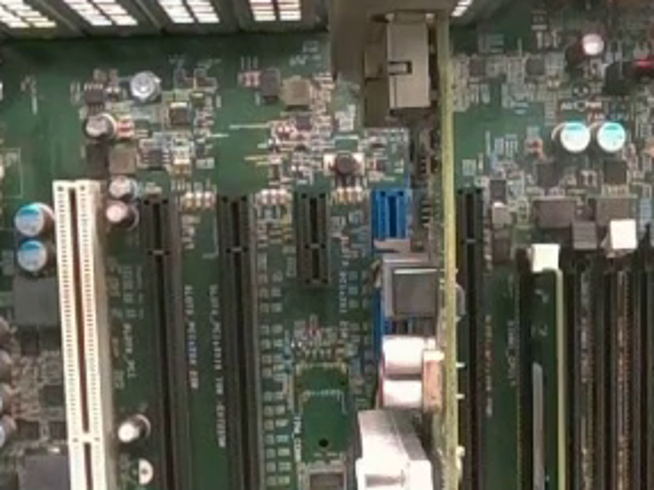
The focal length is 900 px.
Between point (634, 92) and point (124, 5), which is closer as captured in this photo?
point (124, 5)

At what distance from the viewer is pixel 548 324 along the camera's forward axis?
224 mm

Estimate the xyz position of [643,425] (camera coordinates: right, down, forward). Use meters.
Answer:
(0.089, 0.051, 0.247)

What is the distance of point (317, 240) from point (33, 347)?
0.272ft

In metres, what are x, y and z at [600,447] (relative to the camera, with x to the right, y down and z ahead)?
(0.076, 0.057, 0.246)

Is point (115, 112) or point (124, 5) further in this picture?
point (115, 112)

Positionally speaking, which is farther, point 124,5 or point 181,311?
point 181,311

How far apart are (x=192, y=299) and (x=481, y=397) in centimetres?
8.4

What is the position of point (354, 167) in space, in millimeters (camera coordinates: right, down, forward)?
(8, -21, 243)

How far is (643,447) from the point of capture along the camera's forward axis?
0.248m

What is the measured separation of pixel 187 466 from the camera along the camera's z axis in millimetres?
246

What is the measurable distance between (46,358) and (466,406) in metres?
0.116

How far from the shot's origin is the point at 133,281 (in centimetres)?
24.5

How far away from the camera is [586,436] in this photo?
246 millimetres

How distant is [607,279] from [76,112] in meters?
0.150

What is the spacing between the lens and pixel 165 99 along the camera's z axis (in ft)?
0.799

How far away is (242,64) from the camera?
24.3cm

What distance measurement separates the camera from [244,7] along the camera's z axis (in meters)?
0.213

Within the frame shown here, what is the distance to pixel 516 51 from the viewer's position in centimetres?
24.4

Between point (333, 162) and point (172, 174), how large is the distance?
0.044 metres

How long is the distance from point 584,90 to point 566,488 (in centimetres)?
11.0
